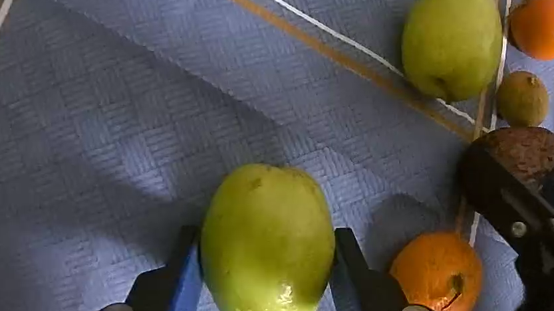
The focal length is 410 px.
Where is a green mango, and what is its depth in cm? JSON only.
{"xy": [267, 242], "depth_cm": 9.6}
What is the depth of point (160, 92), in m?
0.126
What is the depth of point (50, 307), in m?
0.107
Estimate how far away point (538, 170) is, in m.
0.133
